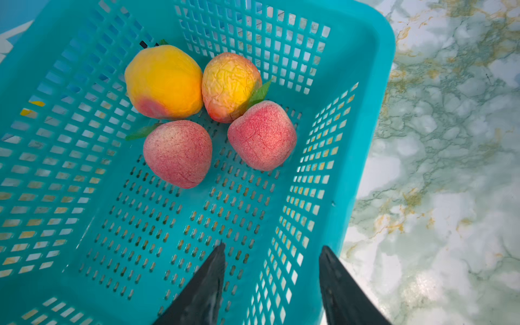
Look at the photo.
Operator: Which word, left or right, makes 'the pink peach is not to the ___ of the gripper' false from the camera's view?
Robot: Left.
Operator: In a 180-degree rotated copy of this photo, is the gripper to the right of the pink peach?
Robot: No.
